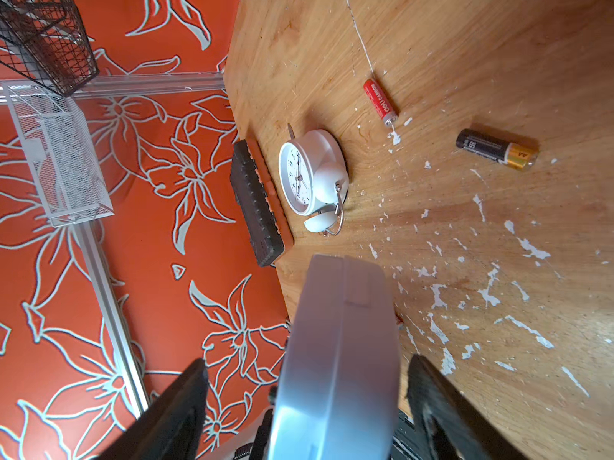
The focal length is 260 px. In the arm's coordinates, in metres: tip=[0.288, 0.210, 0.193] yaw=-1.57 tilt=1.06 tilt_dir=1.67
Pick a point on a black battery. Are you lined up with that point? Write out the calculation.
Black battery: pixel (497, 149)
Going straight down, the gripper lands at: (551, 234)
Offset right in the image ≈ -0.042 m
Offset up in the image ≈ 0.044 m
Image right, in the arm's axes = (cos(yaw), sin(yaw)) = (cos(-1.57), sin(-1.57)) = (0.001, -1.000)
Image up, in the arm's axes = (-sin(yaw), cos(yaw)) = (1.000, 0.001)
Move = offset right * image right + offset up * image up = -0.042 * (0.001, -1.000) + 0.044 * (1.000, 0.001) = (0.044, 0.042) m
New position = tip + move = (0.288, 0.210) + (0.044, 0.042) = (0.332, 0.252) m
Length of the move = sqrt(0.044^2 + 0.042^2) = 0.061 m
Lined up (within 0.02 m)? 0.061 >= 0.02, so no
